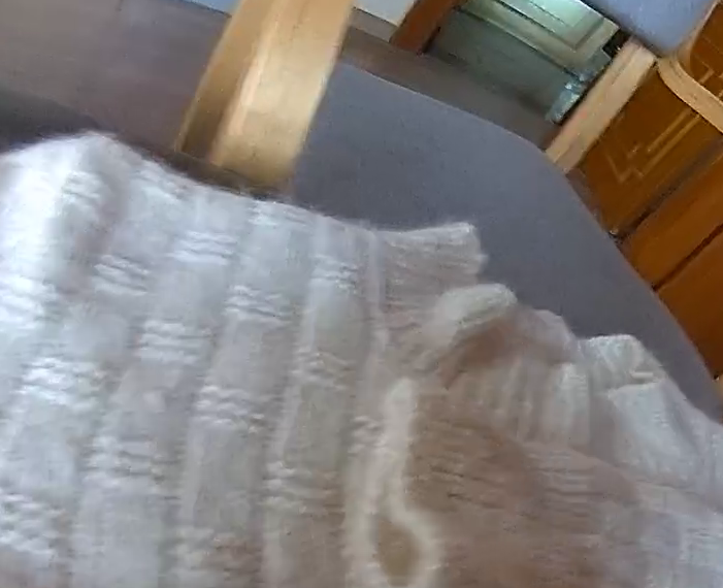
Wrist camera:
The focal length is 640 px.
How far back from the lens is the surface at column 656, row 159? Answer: 177.8 cm
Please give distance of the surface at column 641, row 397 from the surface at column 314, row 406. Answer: 13.7 cm
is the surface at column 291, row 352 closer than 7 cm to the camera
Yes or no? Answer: no
